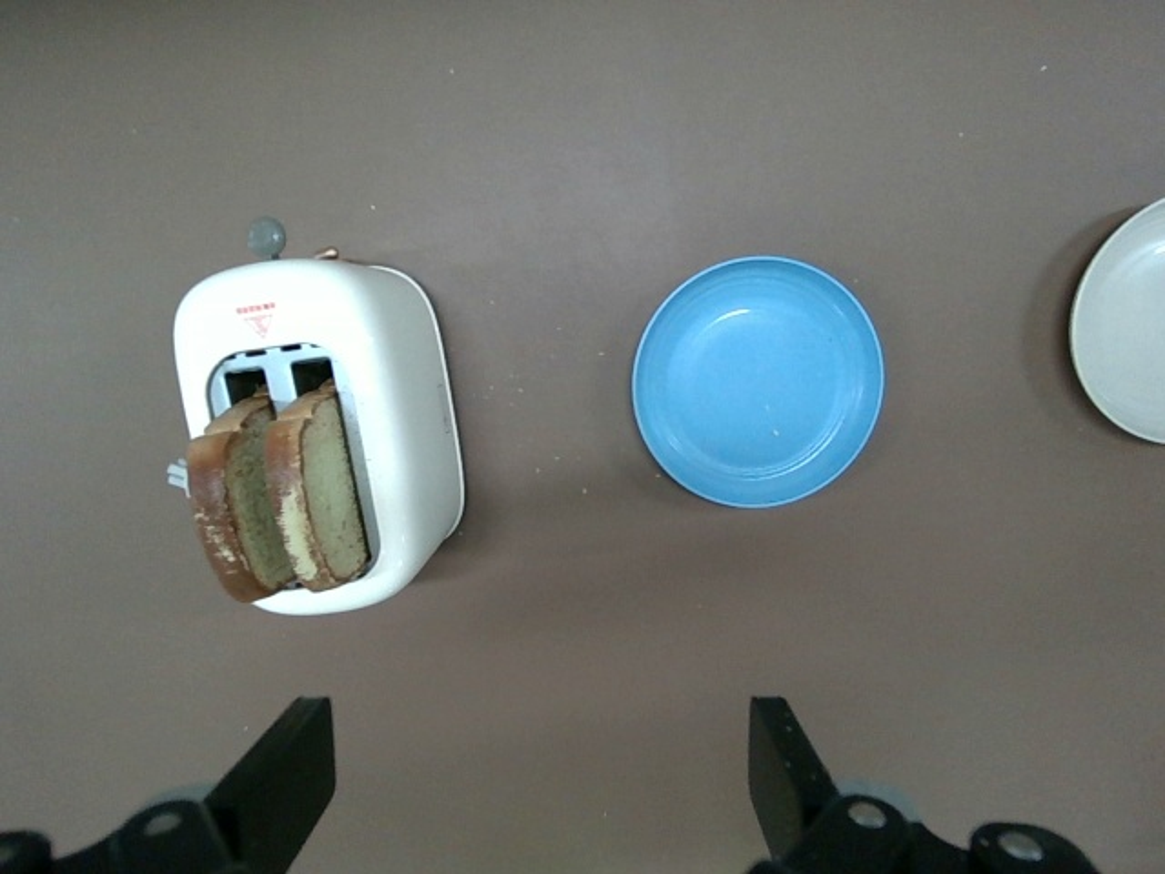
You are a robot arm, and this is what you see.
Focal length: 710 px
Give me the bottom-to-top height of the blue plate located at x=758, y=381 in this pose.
1.7cm.
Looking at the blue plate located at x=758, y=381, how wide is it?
19.8cm.
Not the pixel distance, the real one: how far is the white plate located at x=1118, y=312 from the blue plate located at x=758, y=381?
29.0cm.
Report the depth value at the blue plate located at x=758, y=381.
57.3cm.
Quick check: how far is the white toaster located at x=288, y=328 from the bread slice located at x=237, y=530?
12.3cm.
